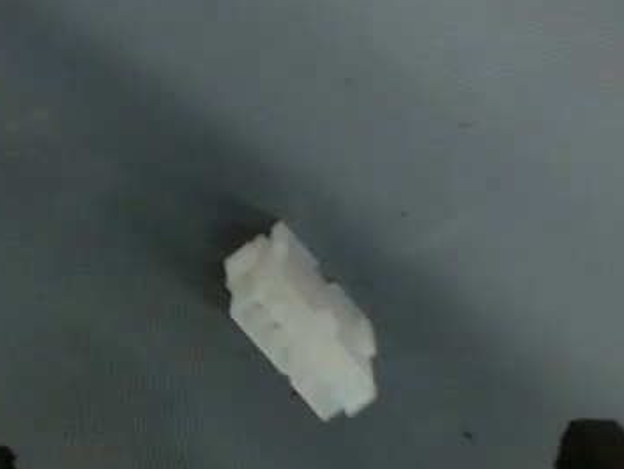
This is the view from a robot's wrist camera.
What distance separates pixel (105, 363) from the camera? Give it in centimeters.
About 16.9 cm.
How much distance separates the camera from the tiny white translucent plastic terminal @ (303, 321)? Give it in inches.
It's roughly 6.2 in from the lens.
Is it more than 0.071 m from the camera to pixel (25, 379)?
Yes
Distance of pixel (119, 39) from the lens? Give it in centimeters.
Estimated at 15.6 cm.
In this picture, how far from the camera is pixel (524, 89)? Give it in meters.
0.164 m or so.
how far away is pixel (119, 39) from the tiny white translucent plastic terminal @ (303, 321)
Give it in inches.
That's roughly 1.9 in.
